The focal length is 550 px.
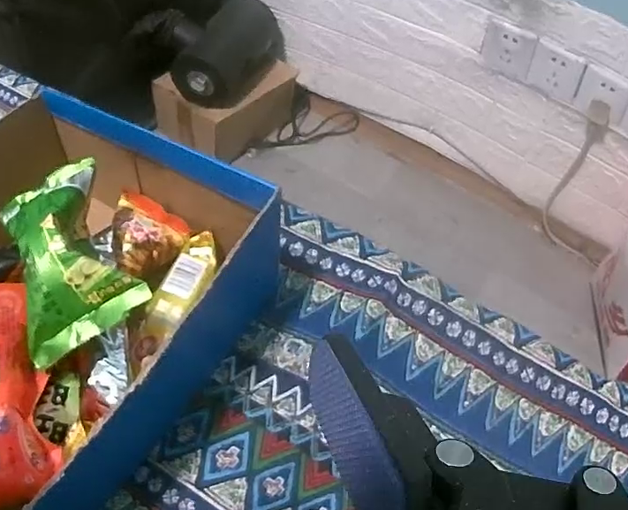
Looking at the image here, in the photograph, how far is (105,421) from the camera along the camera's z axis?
0.23 m

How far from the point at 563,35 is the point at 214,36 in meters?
0.59

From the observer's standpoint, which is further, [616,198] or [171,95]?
[171,95]

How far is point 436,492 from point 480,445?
1.037ft

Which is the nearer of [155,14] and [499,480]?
[499,480]

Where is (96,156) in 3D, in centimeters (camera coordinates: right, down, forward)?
(-17.2, -7.9, 40.6)

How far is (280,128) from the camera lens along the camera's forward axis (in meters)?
1.06

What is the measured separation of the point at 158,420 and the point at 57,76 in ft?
2.17

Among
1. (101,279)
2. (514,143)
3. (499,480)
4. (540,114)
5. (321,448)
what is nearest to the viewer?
(499,480)

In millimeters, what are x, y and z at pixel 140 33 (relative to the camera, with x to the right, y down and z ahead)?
(-283, -381, 843)

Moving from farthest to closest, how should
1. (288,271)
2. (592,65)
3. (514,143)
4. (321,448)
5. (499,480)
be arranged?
(514,143) > (592,65) > (288,271) > (321,448) > (499,480)

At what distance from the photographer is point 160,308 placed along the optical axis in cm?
34.7

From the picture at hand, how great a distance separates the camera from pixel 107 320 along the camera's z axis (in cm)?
28.5

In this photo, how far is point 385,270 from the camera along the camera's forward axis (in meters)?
0.41

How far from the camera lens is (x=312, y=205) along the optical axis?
37.85 inches

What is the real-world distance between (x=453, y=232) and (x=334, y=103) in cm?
35.1

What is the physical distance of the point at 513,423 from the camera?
0.37 m

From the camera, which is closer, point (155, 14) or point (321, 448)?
point (321, 448)

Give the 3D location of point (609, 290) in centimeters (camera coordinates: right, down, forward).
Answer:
(45.8, 6.2, 74.5)

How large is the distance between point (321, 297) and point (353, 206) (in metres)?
0.58

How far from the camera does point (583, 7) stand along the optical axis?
0.66 meters

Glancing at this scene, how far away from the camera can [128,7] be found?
0.79m

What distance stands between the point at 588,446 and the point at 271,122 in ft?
2.73
